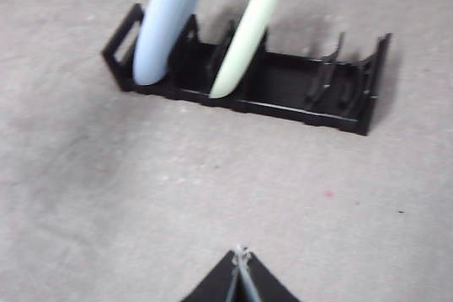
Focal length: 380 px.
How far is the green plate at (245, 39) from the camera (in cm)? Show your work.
Actual size ≈ 3.2 cm
Opposite edges: (234, 36), (258, 47)
Apparent size = √((258 - 234)² + (47 - 36)²) = 26 px
Depth = focal length × actual size / apparent size = 380 × 3.2 / 26 = 46.8 cm
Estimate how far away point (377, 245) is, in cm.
45.7
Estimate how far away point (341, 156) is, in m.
0.522
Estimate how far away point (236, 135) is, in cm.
55.8
